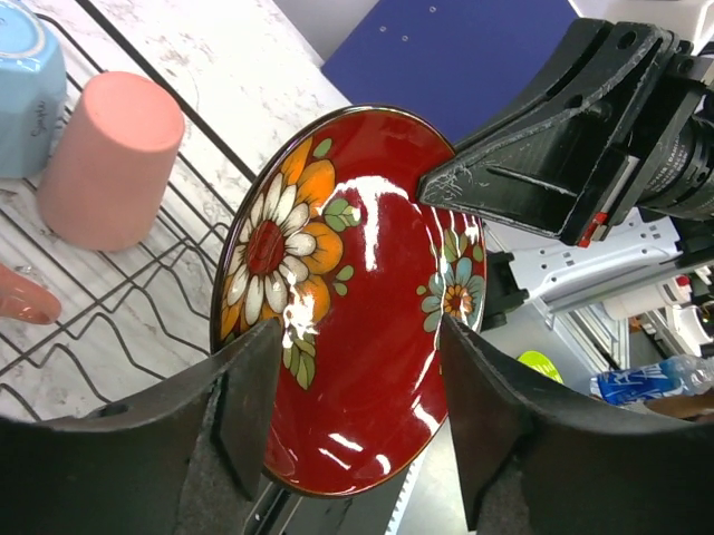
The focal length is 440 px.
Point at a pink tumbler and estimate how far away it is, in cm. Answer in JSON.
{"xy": [100, 194], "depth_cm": 29.9}
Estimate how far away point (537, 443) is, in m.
0.06
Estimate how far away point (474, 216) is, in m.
0.23
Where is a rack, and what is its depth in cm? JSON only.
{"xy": [129, 329], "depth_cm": 36.7}
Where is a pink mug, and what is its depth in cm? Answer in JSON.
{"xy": [26, 301], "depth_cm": 26.2}
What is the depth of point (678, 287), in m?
0.89
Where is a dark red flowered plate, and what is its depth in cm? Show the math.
Pixel: (333, 250)
Edge pixels: (281, 480), (413, 116)
Apparent size = sqrt((413 - 281)^2 + (480 - 116)^2) = 387 px
Real size ≈ 14.7 cm
Distance = focal length * real size / apparent size = 440 * 14.7 / 387 = 16.7 cm
